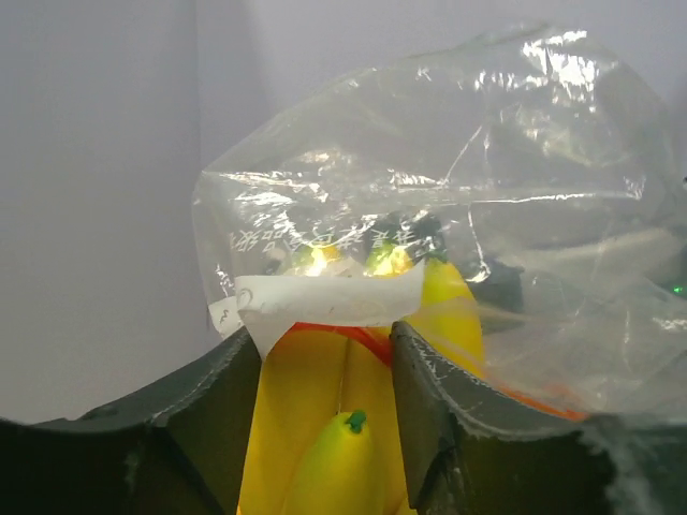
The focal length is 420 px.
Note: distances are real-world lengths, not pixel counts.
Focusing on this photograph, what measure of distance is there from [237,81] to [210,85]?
0.256ft

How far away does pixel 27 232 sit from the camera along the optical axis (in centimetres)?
63.8

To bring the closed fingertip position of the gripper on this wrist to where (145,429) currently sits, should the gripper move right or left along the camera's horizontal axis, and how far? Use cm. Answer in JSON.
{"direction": "left", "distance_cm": 2.2}

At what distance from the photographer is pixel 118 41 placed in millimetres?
724

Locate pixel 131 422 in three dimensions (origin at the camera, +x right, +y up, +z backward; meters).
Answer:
(-0.033, -0.025, -0.064)

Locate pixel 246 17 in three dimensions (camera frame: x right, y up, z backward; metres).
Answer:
(-0.193, 0.457, -0.776)

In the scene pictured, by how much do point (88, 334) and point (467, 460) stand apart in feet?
2.81

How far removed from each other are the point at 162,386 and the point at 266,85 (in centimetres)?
77.6

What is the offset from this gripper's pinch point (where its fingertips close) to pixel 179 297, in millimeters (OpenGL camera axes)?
(-383, -60, -815)

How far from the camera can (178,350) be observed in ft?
3.20

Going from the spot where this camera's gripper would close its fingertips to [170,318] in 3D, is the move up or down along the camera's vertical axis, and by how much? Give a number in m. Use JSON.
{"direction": "down", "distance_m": 0.104}

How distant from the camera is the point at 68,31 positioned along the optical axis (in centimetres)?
64.6

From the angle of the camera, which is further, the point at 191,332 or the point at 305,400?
the point at 191,332

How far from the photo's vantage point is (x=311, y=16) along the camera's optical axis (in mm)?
702

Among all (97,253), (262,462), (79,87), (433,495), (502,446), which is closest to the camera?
(502,446)

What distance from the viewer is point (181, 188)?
0.93 metres

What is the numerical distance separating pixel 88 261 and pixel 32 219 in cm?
12.0

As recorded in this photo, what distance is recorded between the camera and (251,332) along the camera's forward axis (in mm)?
126

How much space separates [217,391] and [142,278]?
2.811 ft

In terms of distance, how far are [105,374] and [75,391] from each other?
62 millimetres

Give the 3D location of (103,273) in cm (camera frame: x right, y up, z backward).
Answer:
(-45.6, -2.2, -77.0)

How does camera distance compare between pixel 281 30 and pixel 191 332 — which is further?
pixel 191 332

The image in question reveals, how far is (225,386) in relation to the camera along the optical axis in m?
0.10

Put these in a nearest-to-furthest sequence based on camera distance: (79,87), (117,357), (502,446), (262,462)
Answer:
(502,446) < (262,462) < (79,87) < (117,357)

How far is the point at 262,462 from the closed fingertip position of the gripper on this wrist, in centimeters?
4.6

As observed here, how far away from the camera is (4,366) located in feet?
2.06
